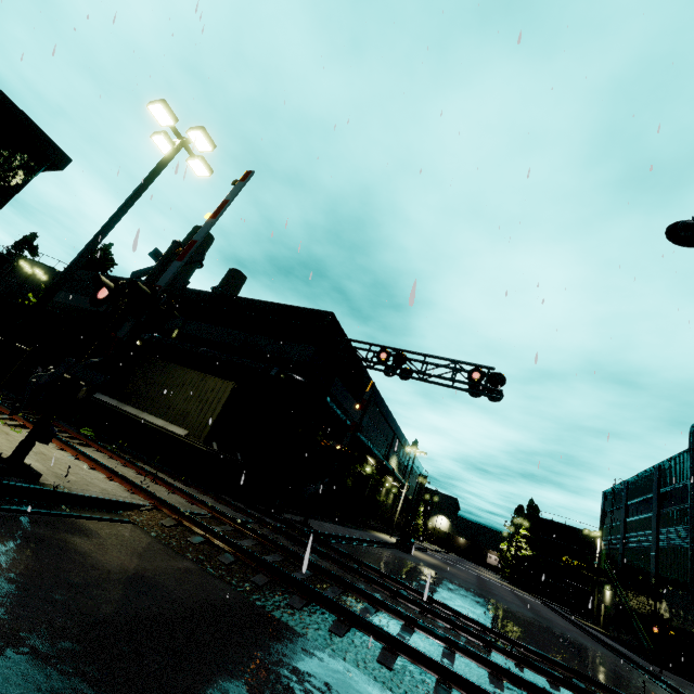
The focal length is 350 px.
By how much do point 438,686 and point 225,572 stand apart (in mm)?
3696

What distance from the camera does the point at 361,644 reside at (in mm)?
5312

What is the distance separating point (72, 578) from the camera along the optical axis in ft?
13.2

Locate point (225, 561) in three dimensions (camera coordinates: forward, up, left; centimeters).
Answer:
(633, -391, 222)

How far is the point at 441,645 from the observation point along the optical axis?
6.97 metres

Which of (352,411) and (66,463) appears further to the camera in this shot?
(352,411)

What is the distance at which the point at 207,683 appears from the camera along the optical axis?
10.7 feet

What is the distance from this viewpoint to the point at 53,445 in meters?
9.65

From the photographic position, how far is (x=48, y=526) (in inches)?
201

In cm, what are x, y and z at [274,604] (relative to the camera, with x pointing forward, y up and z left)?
(558, -414, 116)

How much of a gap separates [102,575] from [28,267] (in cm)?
4270

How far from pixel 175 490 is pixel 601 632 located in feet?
135

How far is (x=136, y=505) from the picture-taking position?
7.27 m

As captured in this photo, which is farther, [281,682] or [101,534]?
[101,534]

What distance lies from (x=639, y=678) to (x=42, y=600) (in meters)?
23.6

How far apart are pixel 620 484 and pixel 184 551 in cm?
4963

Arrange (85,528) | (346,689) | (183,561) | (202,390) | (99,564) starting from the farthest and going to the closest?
(202,390), (183,561), (85,528), (99,564), (346,689)

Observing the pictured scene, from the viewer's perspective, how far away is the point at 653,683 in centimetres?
1574

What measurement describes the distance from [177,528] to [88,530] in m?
1.83

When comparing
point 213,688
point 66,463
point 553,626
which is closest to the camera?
point 213,688

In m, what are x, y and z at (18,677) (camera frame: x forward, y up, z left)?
(2.49, -2.37, 2.35)

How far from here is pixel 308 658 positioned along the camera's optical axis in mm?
4531

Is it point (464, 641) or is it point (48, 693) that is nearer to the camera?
point (48, 693)
